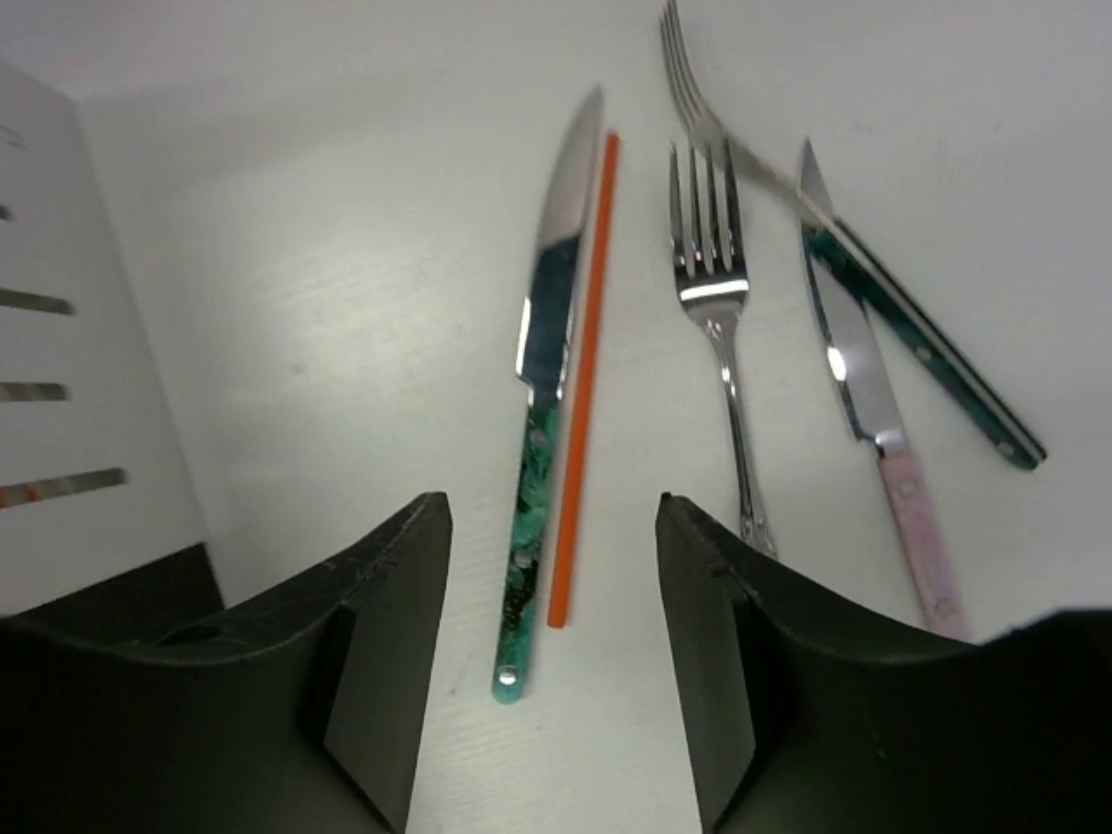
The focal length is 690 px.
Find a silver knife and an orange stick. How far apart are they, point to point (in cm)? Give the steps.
Silver knife: pixel (546, 317), depth: about 25.9 cm
Orange stick: pixel (581, 416), depth: about 25.9 cm
Difference in the image plane: about 4.0 cm
Depth difference = 25.9 - 25.9 = 0.0 cm
Distance = sqrt(difference in the image plane^2 + depth difference^2) = sqrt(4.0^2 + 0.0^2) = 4.0 cm
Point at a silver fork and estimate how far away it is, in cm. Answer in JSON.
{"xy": [713, 291], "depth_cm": 25.2}
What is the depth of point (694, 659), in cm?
10.8
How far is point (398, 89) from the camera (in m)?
0.260
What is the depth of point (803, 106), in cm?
24.9
